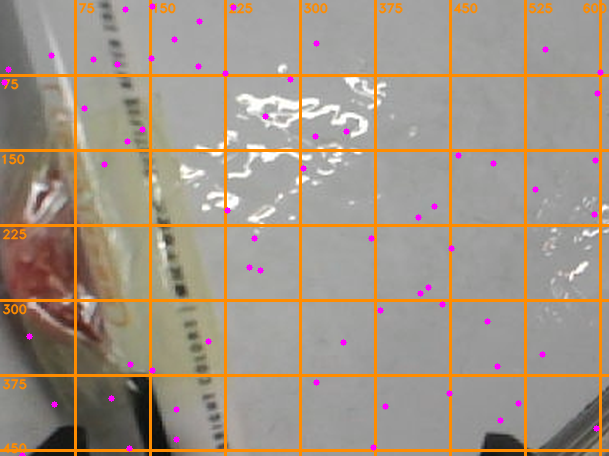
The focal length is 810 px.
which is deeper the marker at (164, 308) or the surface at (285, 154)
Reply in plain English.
Looks like the surface at (285, 154).
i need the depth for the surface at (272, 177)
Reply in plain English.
158 millimeters.
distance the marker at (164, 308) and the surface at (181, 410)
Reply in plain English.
About 17 millimeters.
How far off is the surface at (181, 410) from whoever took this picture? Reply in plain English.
Close to 129 millimeters.
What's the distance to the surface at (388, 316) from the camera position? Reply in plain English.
176 millimeters.
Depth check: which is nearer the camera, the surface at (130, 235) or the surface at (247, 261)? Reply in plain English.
The surface at (130, 235), I think.
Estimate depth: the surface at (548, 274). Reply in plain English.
I'd say 213 millimeters.
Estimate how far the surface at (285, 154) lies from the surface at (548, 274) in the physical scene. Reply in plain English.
It comes to 89 millimeters.
